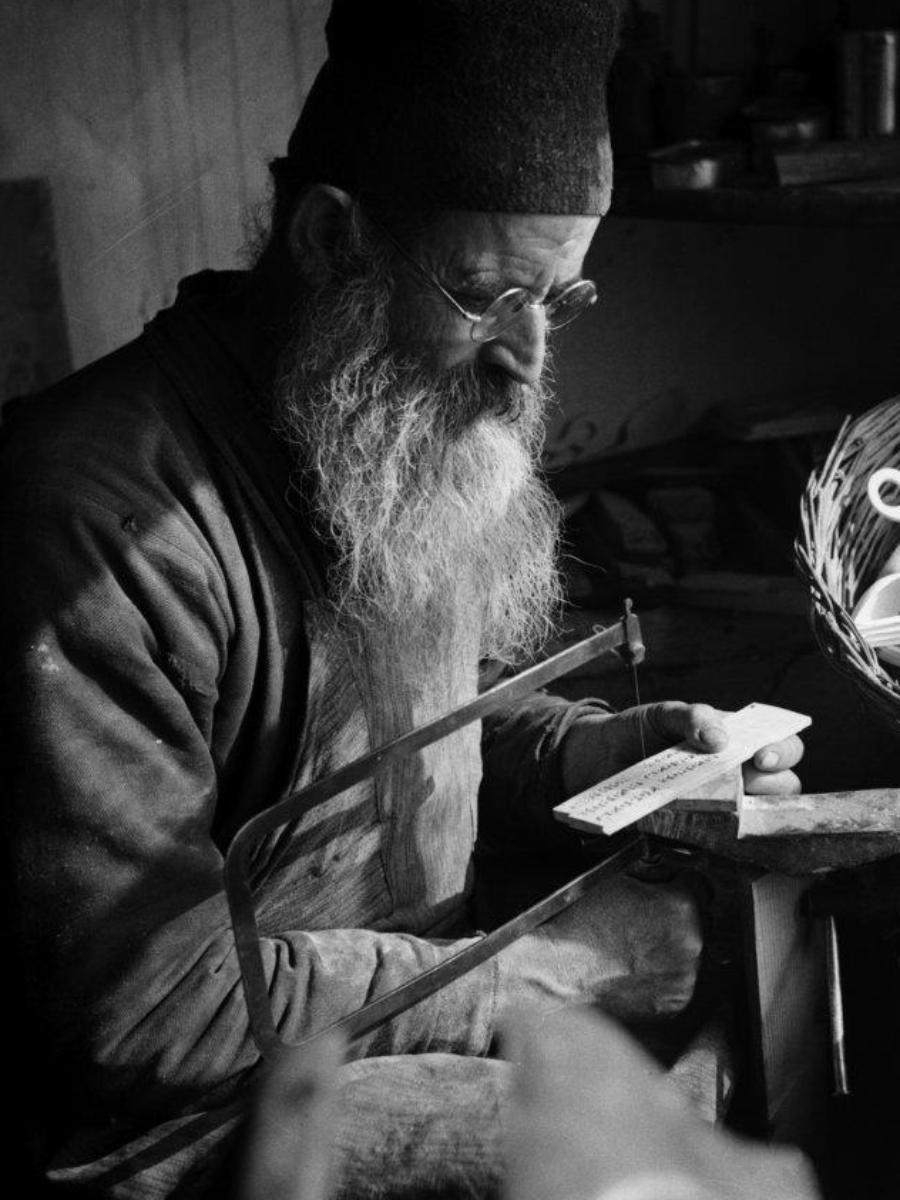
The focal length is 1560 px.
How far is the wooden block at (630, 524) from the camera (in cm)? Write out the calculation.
Endpoints: (584, 501), (662, 562)
Real size ≈ 29.8 cm
Size in the image = √((662 - 584)² + (562 - 501)²) = 99 px
Distance from the camera = focal length × real size / size in the image = 1560 × 29.8 / 99 = 469.6 cm
